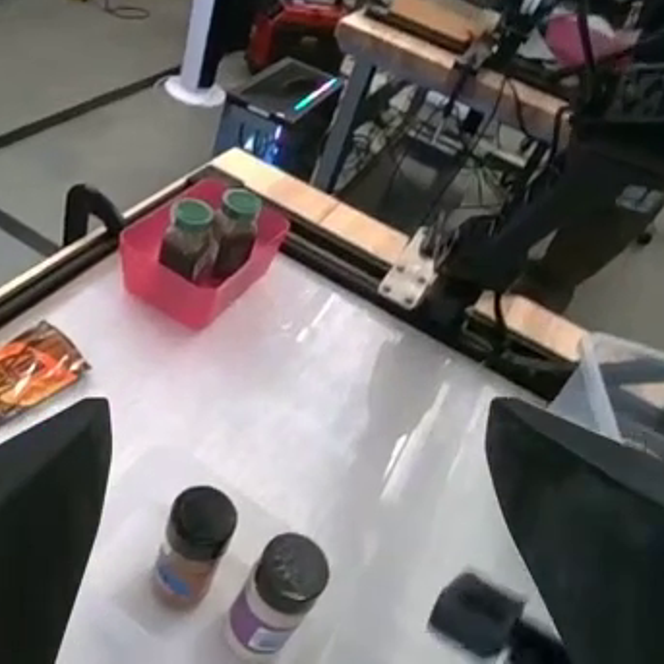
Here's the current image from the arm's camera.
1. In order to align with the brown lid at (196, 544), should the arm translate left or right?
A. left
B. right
A
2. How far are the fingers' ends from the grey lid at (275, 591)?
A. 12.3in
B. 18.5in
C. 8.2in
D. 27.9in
A
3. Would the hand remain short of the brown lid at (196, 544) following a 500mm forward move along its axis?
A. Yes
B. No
B
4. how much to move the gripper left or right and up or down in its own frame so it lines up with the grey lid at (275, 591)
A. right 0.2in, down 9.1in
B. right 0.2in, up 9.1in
A
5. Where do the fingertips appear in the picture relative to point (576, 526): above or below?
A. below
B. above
B
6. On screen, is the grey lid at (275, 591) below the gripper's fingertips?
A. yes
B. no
A
